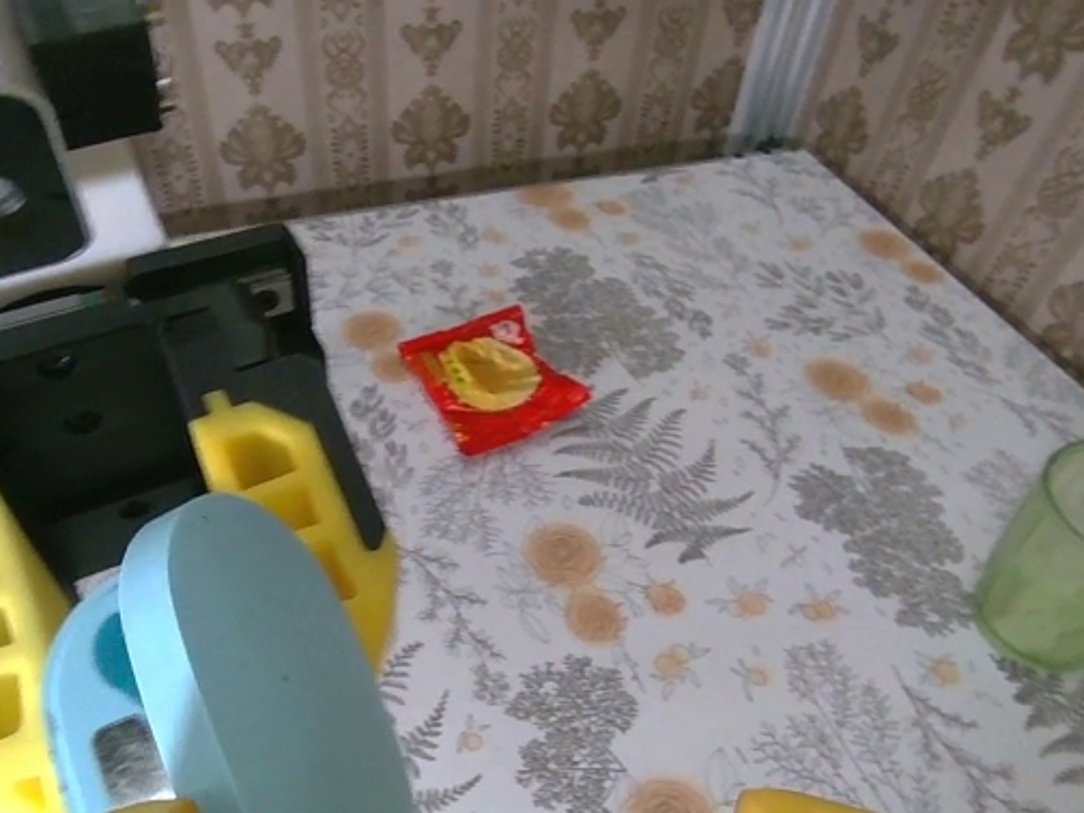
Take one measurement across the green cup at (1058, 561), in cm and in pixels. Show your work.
Actual size: about 10.6 cm
Edges: (1058, 452), (1058, 672)
Size in the image = 672 - 452 = 220 px
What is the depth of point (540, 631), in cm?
41.5
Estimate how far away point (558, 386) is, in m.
0.502
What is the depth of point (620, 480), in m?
0.481
